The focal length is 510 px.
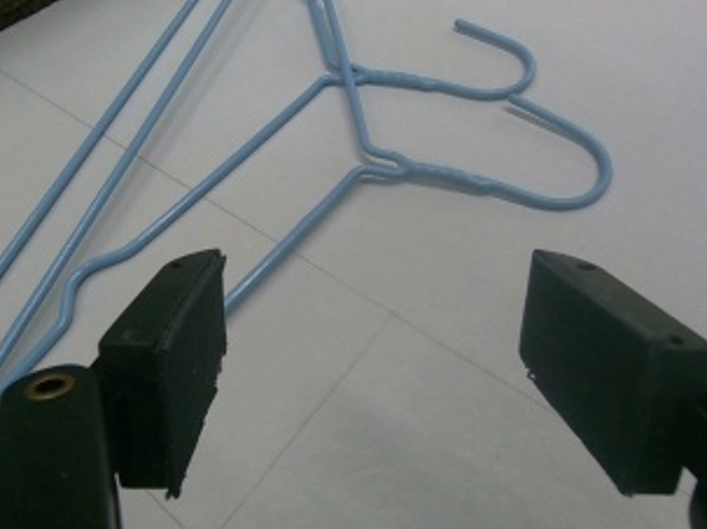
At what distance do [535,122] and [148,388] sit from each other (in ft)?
0.70

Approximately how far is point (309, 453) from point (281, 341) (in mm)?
39

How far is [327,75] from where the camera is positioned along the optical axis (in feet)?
0.83

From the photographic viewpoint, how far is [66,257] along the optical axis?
195 mm

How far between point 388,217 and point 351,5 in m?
0.16

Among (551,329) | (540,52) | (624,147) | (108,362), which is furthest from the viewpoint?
(540,52)

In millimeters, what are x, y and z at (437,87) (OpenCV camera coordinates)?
(40, -85, 245)

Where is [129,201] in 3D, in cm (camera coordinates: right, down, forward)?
(-9.6, -2.7, 21.2)

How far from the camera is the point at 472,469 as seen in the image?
15.0 cm

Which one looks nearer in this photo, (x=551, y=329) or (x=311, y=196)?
(x=551, y=329)

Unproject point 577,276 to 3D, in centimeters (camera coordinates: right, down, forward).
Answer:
(3.8, 0.2, 8.9)

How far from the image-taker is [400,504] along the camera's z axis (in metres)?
0.14

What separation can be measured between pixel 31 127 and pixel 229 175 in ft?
0.36

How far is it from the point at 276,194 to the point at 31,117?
0.14 m

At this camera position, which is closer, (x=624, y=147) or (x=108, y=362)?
(x=108, y=362)

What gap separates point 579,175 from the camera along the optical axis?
0.698 ft

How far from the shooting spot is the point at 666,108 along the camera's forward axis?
234 millimetres

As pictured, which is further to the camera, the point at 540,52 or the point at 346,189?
the point at 540,52

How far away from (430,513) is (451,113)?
6.71 inches

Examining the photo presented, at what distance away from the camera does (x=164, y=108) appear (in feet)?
0.80

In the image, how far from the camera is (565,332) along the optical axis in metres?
0.09

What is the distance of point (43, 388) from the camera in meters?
0.06

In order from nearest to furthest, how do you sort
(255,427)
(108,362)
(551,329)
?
(108,362) < (551,329) < (255,427)
